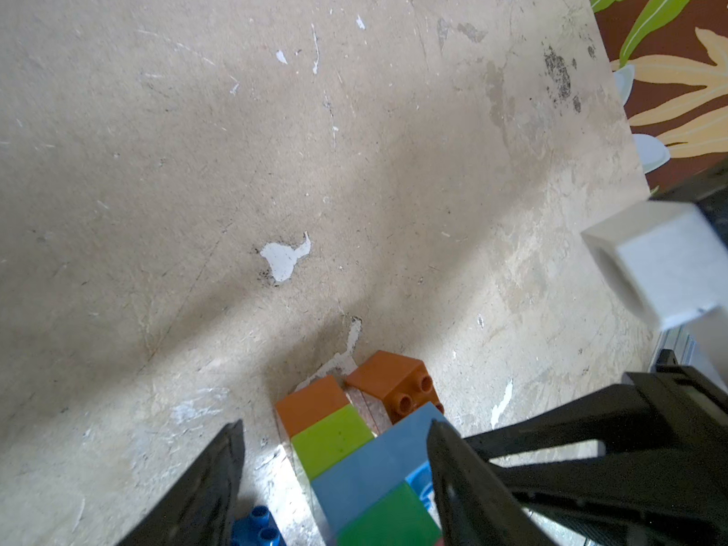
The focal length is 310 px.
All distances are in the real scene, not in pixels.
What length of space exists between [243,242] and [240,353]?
0.174 ft

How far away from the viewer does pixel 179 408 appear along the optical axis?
13.5 centimetres

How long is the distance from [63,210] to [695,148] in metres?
0.738

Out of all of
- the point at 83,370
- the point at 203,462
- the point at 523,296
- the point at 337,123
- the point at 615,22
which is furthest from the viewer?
the point at 615,22

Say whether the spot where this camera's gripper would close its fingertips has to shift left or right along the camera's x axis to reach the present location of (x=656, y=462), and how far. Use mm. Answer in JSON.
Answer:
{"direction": "right", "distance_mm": 102}

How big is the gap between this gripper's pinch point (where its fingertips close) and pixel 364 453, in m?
0.036

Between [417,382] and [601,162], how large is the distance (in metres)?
0.408

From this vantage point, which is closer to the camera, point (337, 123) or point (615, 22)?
point (337, 123)

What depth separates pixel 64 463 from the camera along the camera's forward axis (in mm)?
112

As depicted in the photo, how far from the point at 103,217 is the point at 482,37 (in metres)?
0.328

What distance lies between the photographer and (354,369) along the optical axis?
187mm

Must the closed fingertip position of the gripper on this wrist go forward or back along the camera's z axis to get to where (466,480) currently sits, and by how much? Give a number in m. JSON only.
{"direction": "back", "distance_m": 0.020}

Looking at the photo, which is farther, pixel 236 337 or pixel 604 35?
pixel 604 35

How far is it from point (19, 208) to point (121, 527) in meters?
0.128

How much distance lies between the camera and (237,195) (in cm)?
15.5

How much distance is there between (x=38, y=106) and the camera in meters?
0.113

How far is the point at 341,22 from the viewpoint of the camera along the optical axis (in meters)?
0.200

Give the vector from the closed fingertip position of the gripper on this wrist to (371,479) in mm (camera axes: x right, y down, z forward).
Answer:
(10, 24, 21)

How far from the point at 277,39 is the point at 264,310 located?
147 millimetres

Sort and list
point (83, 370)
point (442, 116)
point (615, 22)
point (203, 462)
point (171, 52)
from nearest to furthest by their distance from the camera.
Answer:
point (203, 462)
point (83, 370)
point (171, 52)
point (442, 116)
point (615, 22)

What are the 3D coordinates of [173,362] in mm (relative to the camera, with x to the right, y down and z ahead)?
(-88, 39, 134)

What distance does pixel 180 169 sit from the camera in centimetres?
14.1

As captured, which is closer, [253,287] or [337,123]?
[253,287]

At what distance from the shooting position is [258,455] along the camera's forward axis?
153 millimetres

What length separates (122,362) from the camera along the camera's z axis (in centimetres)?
12.4

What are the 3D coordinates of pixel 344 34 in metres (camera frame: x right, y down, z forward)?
(-0.014, -0.148, 0.200)

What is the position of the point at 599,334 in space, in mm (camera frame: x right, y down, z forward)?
(263, 64, 368)
